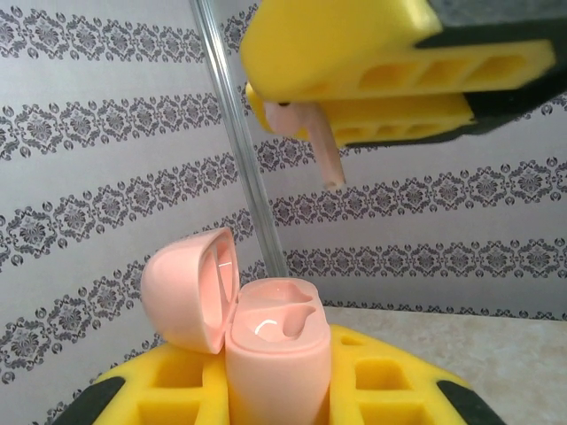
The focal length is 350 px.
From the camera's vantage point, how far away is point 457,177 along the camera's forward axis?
1.966 ft

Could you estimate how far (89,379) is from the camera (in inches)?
20.15

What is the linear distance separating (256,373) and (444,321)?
63.1cm

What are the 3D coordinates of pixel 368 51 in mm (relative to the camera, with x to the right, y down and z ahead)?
(16, -29, 62)

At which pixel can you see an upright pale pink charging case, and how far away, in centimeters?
[276,350], 5.8 centimeters

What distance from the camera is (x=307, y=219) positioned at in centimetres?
79.7

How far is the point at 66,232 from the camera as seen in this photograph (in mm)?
507

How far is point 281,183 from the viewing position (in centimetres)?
80.4

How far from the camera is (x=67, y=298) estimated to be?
0.501 meters

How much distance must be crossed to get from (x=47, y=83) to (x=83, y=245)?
0.801 ft

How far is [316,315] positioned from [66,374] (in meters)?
0.557

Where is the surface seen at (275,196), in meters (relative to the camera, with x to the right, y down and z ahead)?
(-0.006, -0.046, 0.825)

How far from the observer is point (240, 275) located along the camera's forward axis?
79.4 cm

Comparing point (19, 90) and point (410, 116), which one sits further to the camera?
point (19, 90)

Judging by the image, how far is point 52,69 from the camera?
0.514 metres

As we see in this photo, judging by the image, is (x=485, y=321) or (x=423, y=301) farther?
(x=423, y=301)

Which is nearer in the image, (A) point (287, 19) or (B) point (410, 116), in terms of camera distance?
(A) point (287, 19)

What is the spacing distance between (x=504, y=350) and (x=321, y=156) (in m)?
0.556
